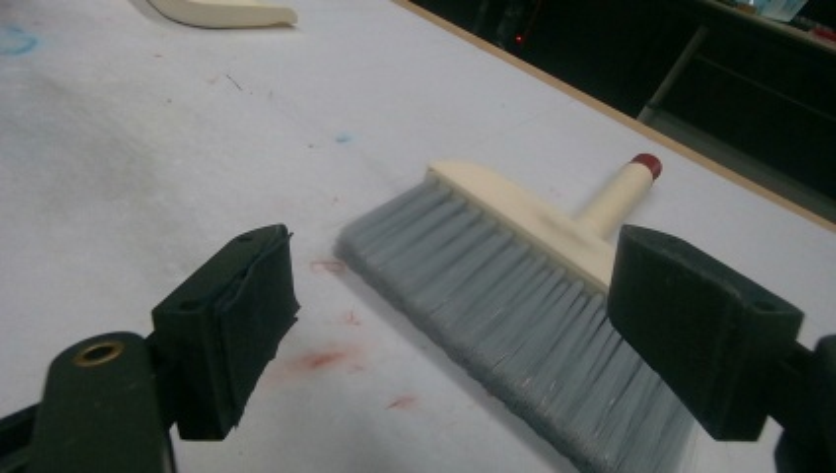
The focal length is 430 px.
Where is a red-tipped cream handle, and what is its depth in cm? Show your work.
Position in the image: (602, 215)
Endpoints: (609, 184), (634, 207)
Apparent size = √((634 - 609)² + (207 - 184)²) = 34 px
Actual size ≈ 2.0 cm
Depth = focal length · actual size / apparent size = 430 · 2.0 / 34 = 25.3 cm
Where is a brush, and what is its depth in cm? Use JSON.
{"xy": [491, 269], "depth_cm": 18.8}
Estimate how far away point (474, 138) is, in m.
0.305
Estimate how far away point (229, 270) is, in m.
0.075
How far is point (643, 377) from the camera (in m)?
0.164
